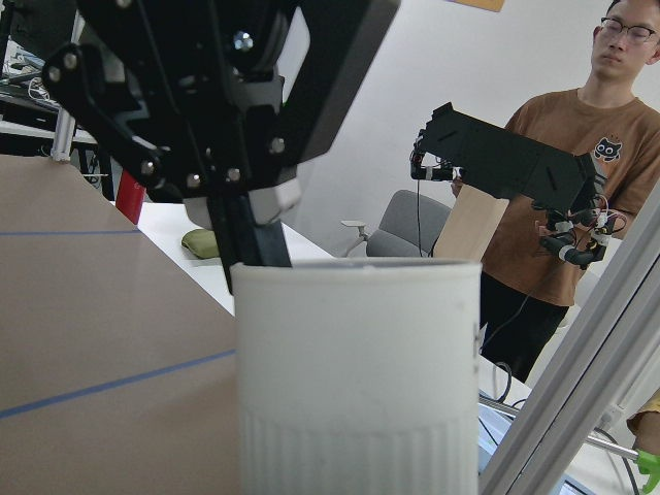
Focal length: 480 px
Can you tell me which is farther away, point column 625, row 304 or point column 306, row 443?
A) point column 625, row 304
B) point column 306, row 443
A
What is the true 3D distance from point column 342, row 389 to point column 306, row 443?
0.8 inches
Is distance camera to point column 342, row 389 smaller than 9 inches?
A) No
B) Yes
B
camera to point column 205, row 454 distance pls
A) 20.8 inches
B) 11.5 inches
A
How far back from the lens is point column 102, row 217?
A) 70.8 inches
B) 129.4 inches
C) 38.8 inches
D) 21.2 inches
C
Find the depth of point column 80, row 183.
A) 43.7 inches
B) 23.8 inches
A
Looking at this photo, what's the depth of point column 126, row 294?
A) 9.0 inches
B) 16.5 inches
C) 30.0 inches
C
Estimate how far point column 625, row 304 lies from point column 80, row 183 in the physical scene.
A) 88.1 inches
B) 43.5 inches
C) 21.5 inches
B
